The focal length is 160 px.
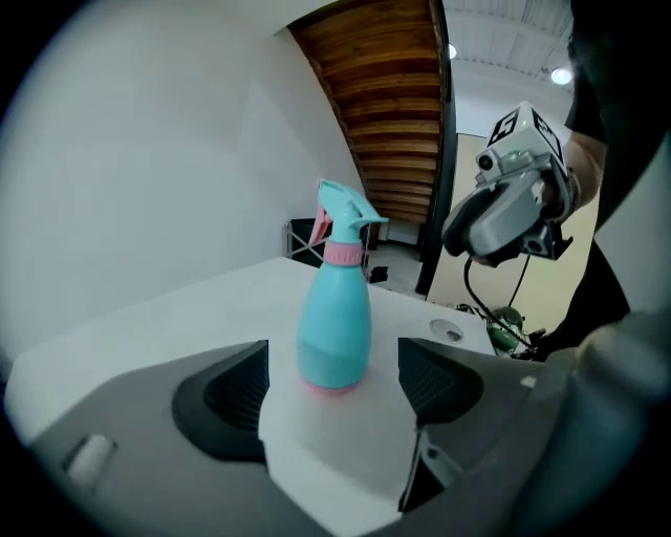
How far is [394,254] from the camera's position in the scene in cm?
344.0

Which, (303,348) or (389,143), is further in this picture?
(389,143)

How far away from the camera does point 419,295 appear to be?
1.854 meters

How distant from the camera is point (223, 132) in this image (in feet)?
2.283

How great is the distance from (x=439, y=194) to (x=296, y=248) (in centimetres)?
163.0

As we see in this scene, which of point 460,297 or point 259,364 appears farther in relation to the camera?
point 460,297

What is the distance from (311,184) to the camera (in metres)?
1.547

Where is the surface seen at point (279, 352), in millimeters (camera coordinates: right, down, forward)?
(-74, 121, 190)

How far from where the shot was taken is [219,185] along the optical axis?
32.08 inches

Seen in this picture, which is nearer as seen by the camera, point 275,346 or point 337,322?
point 337,322

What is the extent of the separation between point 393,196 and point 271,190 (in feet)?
7.328

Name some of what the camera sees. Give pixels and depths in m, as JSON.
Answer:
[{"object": "bottle", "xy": [336, 316], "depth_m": 0.118}]

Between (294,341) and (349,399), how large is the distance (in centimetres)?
11.0

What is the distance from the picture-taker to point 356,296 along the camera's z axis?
0.123 meters

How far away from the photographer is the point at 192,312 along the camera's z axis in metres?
0.227

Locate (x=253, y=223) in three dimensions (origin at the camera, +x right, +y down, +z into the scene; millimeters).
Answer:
(-623, -300, 1122)

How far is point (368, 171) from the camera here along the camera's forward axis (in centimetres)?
234.9

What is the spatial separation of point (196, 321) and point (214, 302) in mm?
61
